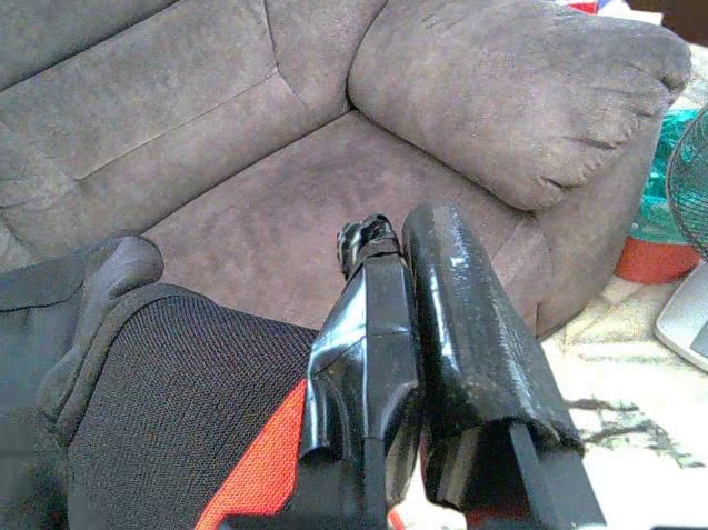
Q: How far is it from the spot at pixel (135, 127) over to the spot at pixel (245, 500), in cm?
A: 81.4
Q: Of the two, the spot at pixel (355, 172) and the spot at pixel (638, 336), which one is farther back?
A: spot at pixel (638, 336)
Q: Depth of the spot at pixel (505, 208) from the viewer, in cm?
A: 61.5
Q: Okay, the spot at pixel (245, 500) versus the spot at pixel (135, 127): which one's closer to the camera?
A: spot at pixel (245, 500)
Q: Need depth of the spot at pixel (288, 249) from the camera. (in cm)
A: 65.5
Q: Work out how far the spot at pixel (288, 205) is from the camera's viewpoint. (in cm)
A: 72.3
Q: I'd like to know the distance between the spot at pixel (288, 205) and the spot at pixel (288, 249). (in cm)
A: 10.1
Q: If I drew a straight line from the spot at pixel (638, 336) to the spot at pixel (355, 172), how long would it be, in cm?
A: 62.7
